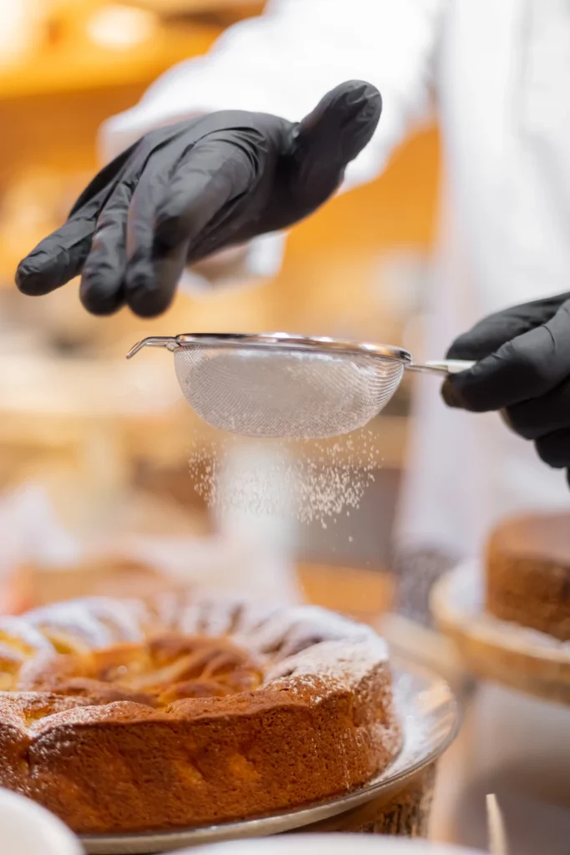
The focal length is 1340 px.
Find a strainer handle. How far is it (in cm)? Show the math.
Pixel: (441, 366)
Endpoints: (406, 367), (474, 363)
Size in pixels = √((474 − 406)² + (367 − 363)²) = 68 px
True size ≈ 3.1 cm
Distance from the camera = focal length × true size / size in pixels = 1340 × 3.1 / 68 = 61.1 cm
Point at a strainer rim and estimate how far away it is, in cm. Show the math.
Pixel: (280, 343)
Endpoints: (139, 343), (411, 356)
Size in pixels = √((411 − 139)² + (356 − 343)²) = 272 px
True size ≈ 11.4 cm
Distance from the camera = focal length × true size / size in pixels = 1340 × 11.4 / 272 = 56.2 cm
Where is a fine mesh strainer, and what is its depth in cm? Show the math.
Pixel: (286, 381)
Endpoints: (128, 358), (468, 366)
Size in pixels = √((468 − 128)² + (366 − 358)²) = 340 px
True size ≈ 14.8 cm
Distance from the camera = focal length × true size / size in pixels = 1340 × 14.8 / 340 = 58.3 cm
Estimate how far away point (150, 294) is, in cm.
54.0
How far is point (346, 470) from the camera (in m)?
0.618
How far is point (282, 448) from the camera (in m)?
0.617
